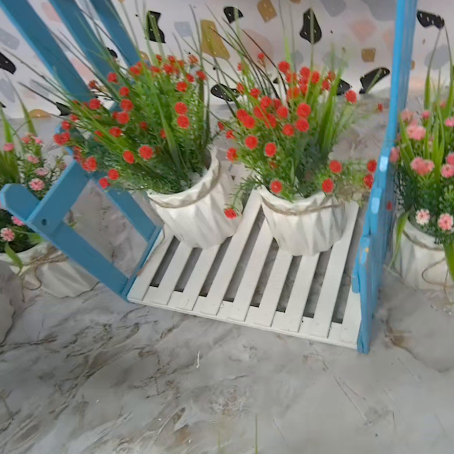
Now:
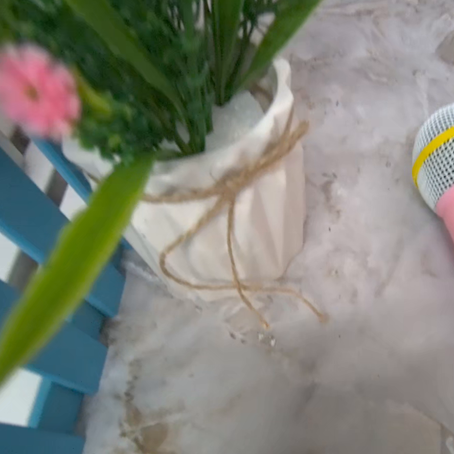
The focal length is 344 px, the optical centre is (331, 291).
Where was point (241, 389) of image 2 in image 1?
[435, 329]
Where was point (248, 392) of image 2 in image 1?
[438, 331]
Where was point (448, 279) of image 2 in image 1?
out of view
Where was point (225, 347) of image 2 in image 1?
[428, 310]
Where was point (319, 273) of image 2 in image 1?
out of view
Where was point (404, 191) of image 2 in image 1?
out of view
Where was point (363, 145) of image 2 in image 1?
out of view
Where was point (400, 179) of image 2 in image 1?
out of view
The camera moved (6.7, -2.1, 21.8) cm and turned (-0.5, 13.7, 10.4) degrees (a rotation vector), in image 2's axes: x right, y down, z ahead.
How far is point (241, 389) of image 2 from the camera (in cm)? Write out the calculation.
Same point in image 1: (435, 329)
Lens distortion: small, but non-square pixels can throw off triangulation
Estimated depth ≈ 15.8 cm
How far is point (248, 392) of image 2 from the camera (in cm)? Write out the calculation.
Same point in image 1: (438, 331)
Lens distortion: small, but non-square pixels can throw off triangulation
Estimated depth ≈ 15.7 cm
